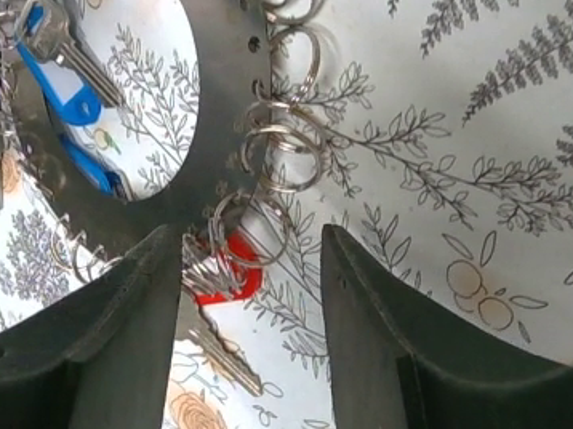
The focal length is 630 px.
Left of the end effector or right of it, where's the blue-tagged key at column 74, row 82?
Left!
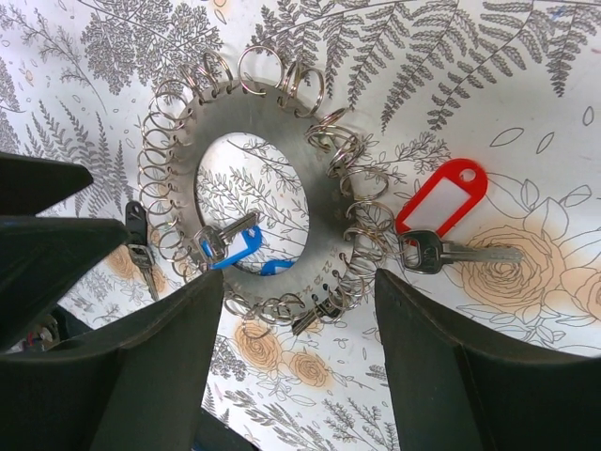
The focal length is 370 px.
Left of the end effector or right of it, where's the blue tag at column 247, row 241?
Left!
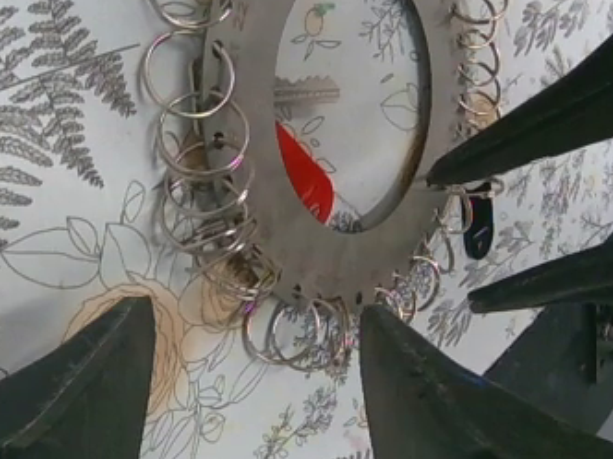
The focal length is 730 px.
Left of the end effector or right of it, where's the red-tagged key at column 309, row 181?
Right!
